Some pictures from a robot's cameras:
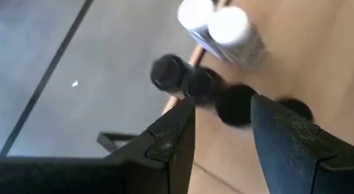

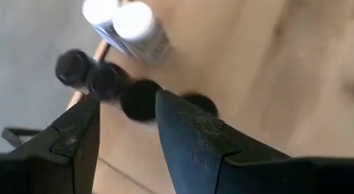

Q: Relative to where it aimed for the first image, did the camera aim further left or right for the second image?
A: right
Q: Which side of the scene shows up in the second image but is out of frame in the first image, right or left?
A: right
